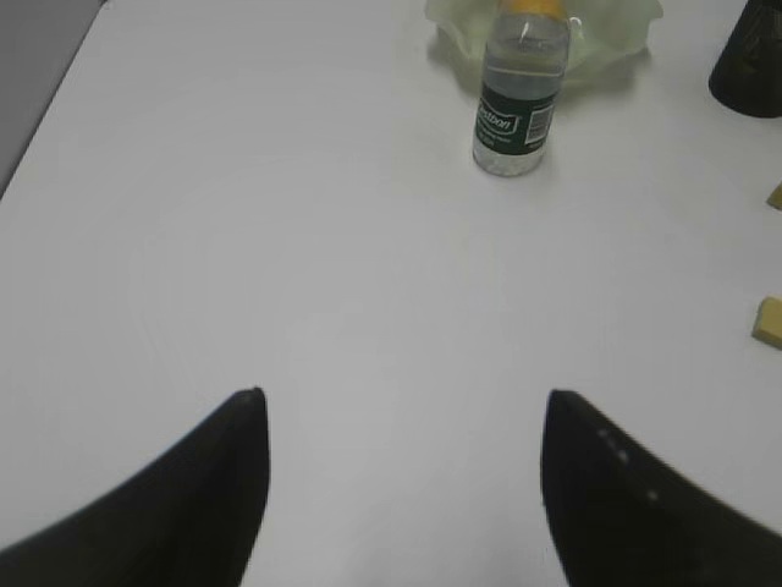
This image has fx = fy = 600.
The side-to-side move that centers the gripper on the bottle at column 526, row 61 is 0.087 metres to the right.
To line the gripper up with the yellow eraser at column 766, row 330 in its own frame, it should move 0.239 metres to the right and 0.103 metres down.
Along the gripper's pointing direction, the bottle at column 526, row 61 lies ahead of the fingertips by 0.333 metres.
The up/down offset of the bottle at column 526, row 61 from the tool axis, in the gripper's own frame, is 0.059 metres up.
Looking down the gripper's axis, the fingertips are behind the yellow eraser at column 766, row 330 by 0.252 metres.
